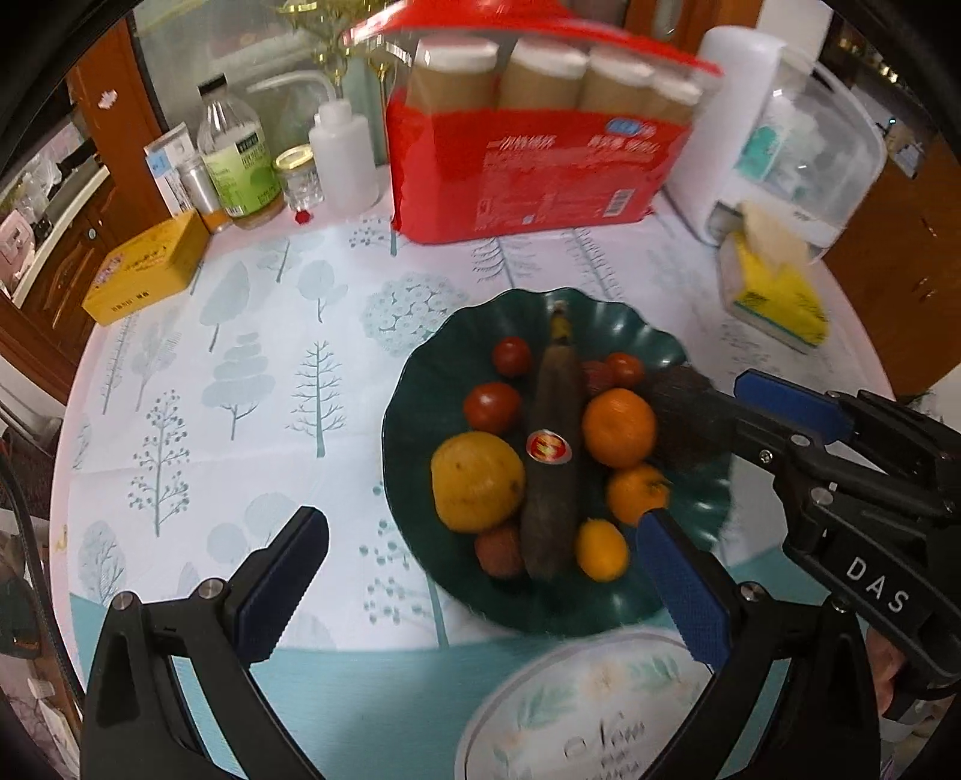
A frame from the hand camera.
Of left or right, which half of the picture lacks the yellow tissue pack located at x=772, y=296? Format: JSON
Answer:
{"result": "left"}
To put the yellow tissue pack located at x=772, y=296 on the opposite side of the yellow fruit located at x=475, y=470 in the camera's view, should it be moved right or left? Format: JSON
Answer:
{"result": "left"}
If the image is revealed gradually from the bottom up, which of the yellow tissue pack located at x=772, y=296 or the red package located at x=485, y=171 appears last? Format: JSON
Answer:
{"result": "the red package"}
